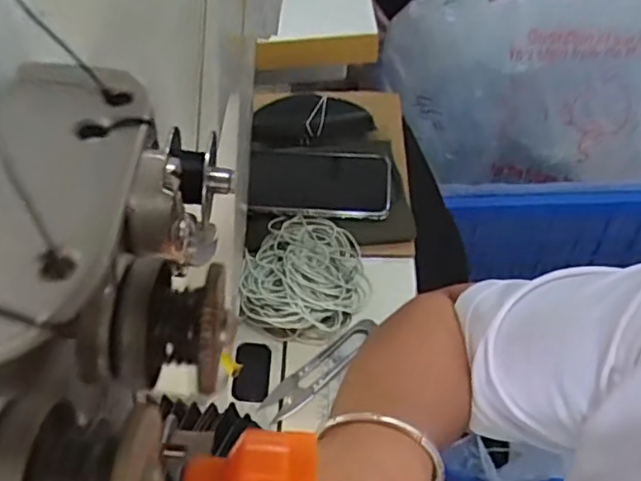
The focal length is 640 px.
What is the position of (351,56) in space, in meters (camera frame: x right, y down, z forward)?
(0.041, -0.244, 0.868)

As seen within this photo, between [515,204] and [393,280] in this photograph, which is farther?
[515,204]

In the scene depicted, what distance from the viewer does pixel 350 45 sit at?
85.2 centimetres

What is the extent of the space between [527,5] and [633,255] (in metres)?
0.406

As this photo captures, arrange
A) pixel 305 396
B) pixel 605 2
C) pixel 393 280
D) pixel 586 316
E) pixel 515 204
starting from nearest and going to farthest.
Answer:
pixel 586 316, pixel 305 396, pixel 393 280, pixel 515 204, pixel 605 2

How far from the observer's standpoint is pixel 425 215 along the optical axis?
34.66 inches

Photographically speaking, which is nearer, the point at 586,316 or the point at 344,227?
the point at 586,316

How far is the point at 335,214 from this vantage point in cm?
59.4

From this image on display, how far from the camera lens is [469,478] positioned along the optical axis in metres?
0.625

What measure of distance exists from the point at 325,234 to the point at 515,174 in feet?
1.861

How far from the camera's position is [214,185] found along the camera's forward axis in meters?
0.143

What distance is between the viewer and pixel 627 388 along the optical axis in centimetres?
28.7

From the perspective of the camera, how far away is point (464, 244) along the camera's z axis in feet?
3.052

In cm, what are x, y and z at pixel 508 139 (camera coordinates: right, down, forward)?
(28.9, -15.5, 100.5)

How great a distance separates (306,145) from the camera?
67.6 cm

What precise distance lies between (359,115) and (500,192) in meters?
0.326

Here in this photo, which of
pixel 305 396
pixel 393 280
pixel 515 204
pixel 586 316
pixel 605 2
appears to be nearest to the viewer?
pixel 586 316

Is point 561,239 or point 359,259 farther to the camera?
point 561,239

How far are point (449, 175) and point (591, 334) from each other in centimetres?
74.0

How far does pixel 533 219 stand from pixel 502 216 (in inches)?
1.76

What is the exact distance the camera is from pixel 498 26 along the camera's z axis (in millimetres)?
1027

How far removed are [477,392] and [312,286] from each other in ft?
0.593

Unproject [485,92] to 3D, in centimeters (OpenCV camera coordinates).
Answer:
(24.2, -21.7, 96.2)
